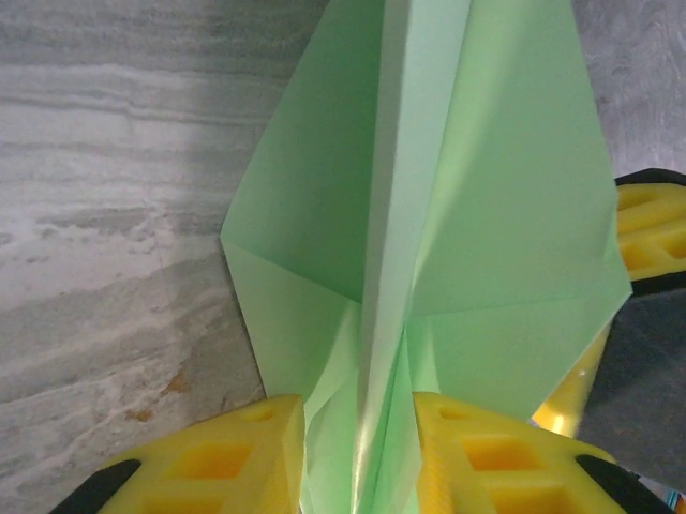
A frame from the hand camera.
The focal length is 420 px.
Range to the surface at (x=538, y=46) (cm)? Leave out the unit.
7.1

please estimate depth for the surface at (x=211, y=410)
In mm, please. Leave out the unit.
84

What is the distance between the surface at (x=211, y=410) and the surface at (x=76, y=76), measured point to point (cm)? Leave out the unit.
6.2

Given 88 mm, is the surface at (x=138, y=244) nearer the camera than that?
yes

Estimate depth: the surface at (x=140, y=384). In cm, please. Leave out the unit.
7.3

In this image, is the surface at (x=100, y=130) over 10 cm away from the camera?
no

